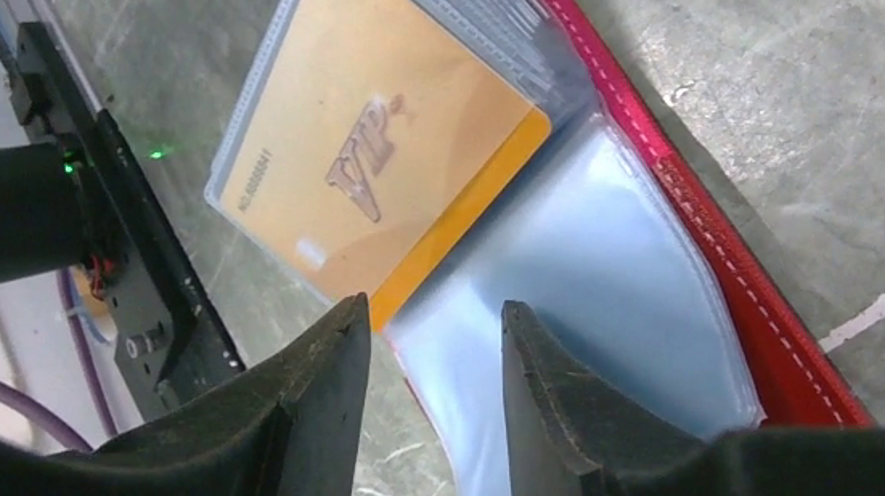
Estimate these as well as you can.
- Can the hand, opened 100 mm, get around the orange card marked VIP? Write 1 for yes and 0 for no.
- 1
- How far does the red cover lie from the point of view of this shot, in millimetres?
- I'd say 118 mm.
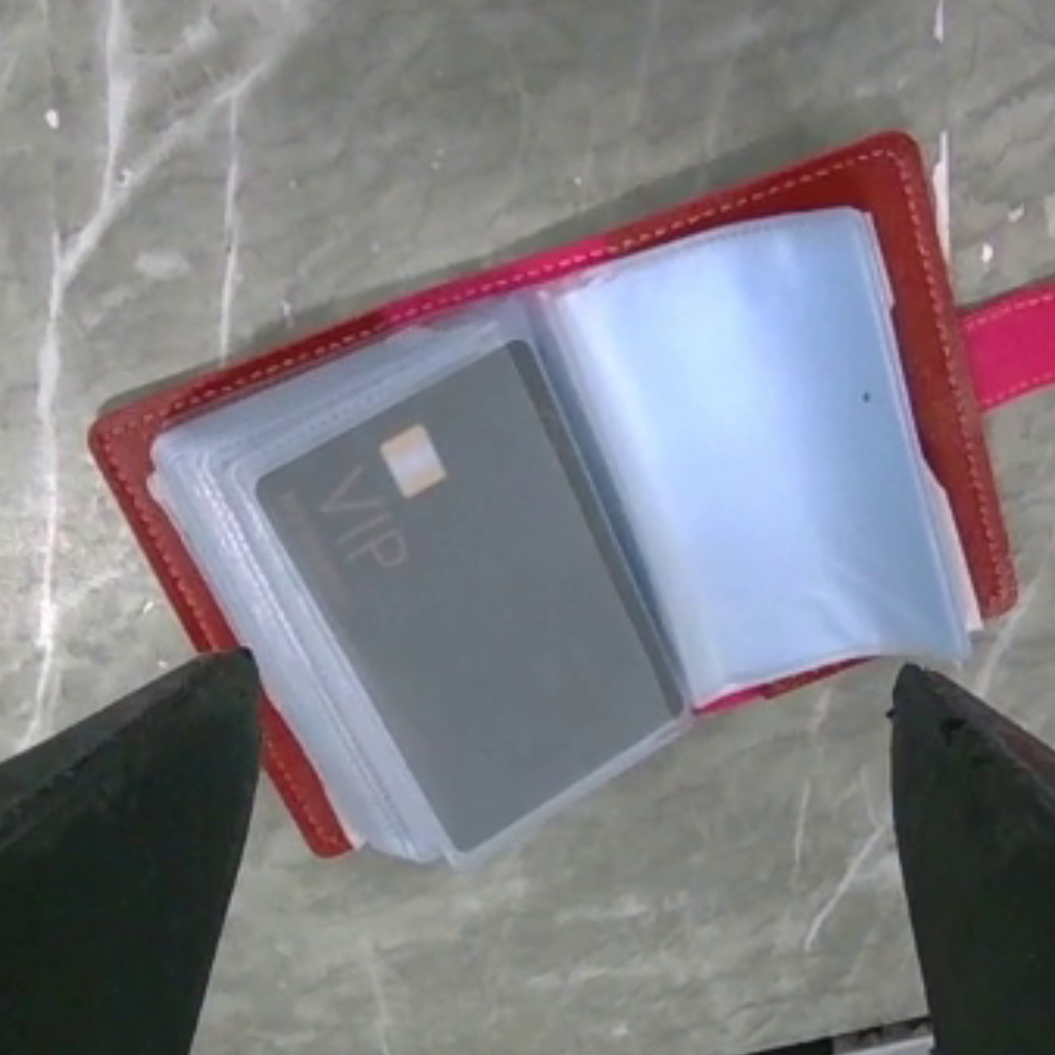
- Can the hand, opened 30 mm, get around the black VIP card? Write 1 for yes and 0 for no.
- 0
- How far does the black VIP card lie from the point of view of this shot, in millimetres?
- I'd say 237 mm.
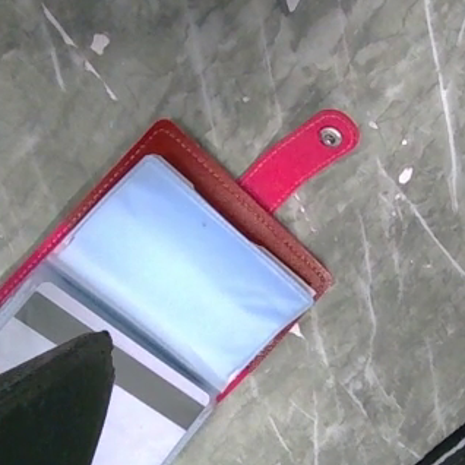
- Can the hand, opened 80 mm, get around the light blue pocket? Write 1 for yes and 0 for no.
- 1
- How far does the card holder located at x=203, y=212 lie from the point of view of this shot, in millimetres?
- I'd say 251 mm.
